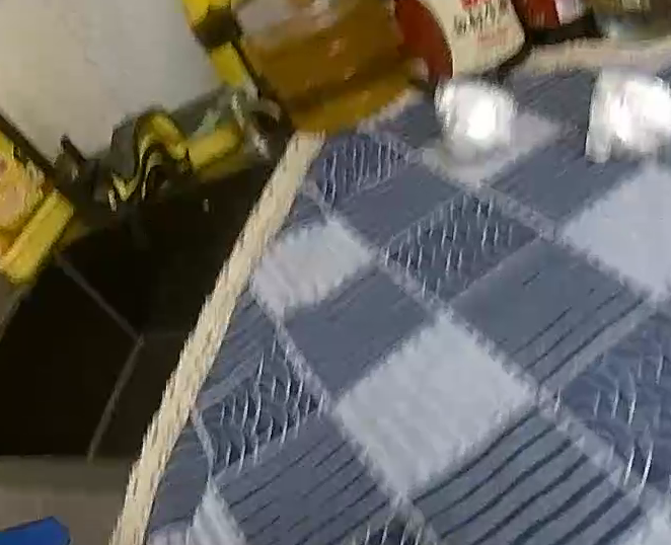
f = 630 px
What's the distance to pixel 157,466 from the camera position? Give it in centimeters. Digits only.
34.1
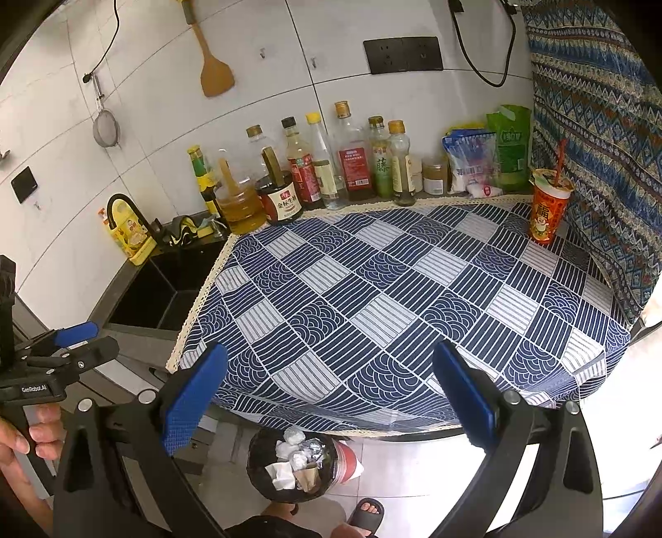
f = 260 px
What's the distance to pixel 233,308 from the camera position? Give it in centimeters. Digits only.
47.4
